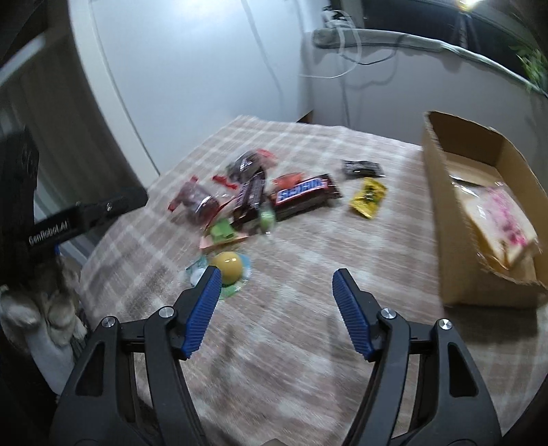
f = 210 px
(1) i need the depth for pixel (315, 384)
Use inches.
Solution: 4.1
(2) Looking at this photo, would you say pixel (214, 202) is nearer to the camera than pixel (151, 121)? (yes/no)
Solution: yes
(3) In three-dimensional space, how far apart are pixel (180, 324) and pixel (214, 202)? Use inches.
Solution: 6.5
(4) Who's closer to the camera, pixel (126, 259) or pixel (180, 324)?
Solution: pixel (180, 324)
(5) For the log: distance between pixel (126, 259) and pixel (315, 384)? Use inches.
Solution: 9.6
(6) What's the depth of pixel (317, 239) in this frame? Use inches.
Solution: 7.4
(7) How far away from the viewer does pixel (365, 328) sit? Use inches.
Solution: 2.7
